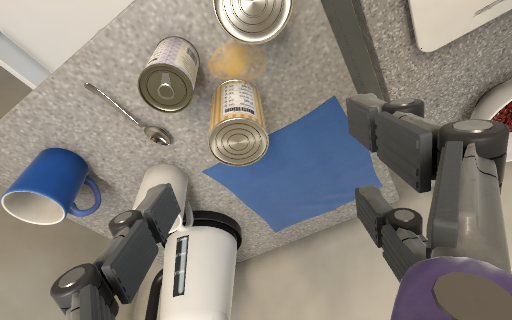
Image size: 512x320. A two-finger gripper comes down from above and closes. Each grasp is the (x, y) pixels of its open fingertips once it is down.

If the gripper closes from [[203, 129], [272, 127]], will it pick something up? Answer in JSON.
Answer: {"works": true}

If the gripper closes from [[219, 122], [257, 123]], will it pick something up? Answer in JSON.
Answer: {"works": false, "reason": "too_narrow"}

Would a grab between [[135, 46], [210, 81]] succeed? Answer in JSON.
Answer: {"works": true}

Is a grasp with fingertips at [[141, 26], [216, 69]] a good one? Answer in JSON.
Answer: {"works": false, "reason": "slips"}

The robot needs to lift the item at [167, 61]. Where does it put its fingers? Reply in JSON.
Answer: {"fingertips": [[135, 61], [202, 92]]}

